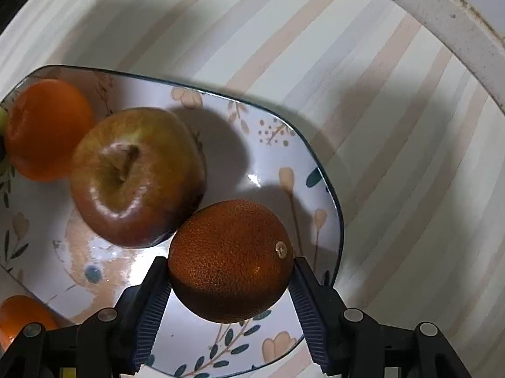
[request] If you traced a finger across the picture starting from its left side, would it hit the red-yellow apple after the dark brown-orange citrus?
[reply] no
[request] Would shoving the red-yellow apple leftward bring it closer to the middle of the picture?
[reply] no
